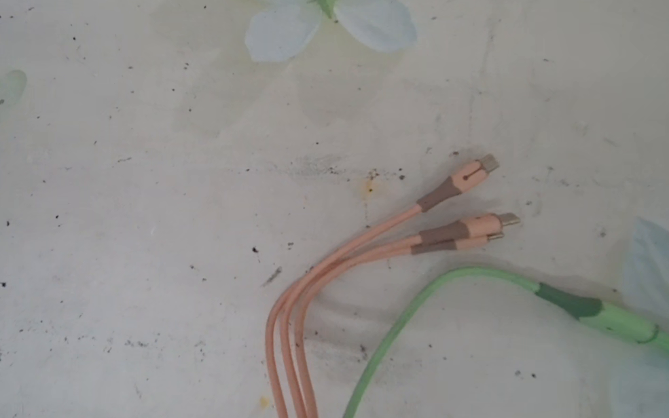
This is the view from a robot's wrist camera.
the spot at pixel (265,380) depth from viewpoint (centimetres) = 20
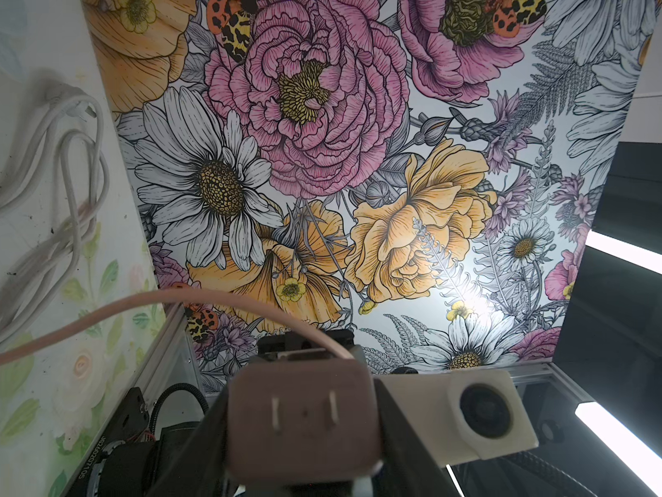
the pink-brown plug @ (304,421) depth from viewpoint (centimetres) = 8
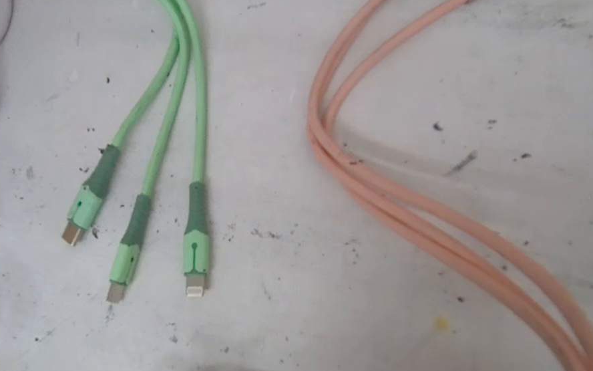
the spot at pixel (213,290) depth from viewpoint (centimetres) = 16
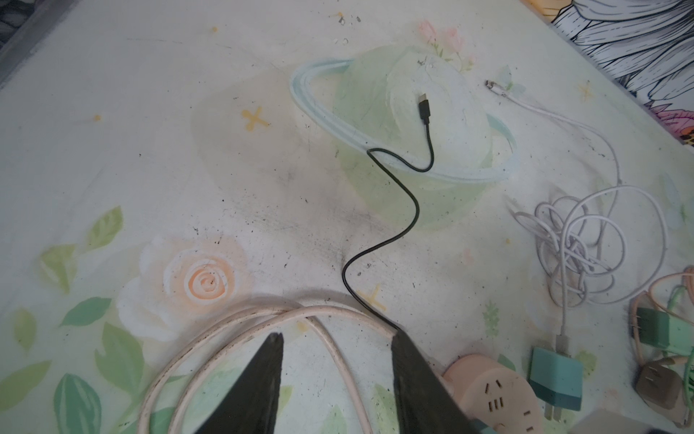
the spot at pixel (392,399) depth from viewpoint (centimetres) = 22
